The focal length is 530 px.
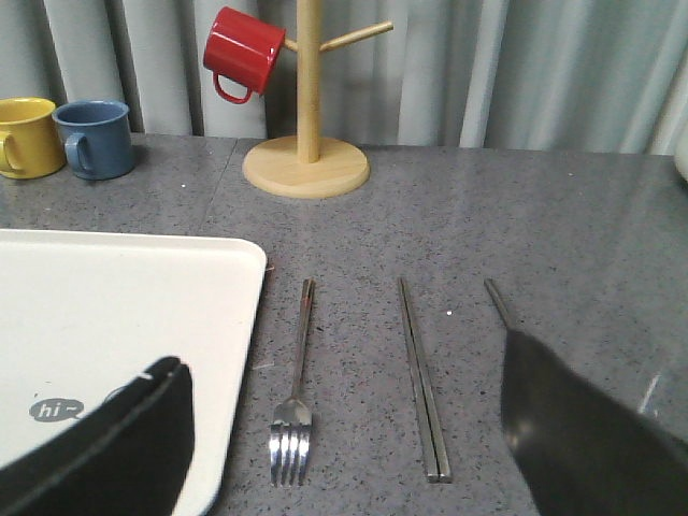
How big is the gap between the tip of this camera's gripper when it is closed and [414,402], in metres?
0.250

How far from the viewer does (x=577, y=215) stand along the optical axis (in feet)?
1.848

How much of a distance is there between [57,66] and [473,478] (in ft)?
2.245

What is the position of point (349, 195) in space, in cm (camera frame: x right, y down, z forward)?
(1.0, -5.5, 57.9)

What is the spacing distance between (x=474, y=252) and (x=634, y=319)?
0.462ft

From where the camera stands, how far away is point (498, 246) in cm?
50.8

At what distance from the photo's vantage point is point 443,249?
0.499 m

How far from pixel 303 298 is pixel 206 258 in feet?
0.332

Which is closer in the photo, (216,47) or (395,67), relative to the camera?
(216,47)

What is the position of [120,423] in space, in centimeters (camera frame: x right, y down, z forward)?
(-3.5, 2.8, 8.5)

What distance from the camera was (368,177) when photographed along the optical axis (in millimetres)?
615

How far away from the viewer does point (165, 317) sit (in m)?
0.405

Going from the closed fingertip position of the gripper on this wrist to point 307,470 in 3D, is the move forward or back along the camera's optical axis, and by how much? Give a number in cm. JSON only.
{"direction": "forward", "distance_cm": 19.3}

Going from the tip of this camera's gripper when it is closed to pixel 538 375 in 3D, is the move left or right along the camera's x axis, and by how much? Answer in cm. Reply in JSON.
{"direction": "right", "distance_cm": 3.4}

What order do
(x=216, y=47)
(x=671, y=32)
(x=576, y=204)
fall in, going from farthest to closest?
(x=671, y=32) > (x=576, y=204) > (x=216, y=47)

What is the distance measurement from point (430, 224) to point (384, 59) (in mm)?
243

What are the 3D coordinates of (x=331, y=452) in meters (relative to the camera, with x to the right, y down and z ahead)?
(-0.005, 0.124, 0.319)

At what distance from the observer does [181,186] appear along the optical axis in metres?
0.575

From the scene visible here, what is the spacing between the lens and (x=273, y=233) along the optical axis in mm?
509

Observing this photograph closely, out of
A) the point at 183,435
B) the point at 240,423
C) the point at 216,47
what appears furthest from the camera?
the point at 216,47

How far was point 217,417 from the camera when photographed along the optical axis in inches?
13.14

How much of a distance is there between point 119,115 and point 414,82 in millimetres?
349

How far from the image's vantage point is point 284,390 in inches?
14.01

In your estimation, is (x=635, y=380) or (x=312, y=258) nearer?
(x=635, y=380)

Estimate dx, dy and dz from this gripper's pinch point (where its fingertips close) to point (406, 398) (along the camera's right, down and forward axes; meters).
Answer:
(0.041, 0.070, 0.237)

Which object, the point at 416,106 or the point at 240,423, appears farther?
the point at 416,106

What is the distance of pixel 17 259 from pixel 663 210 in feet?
2.102
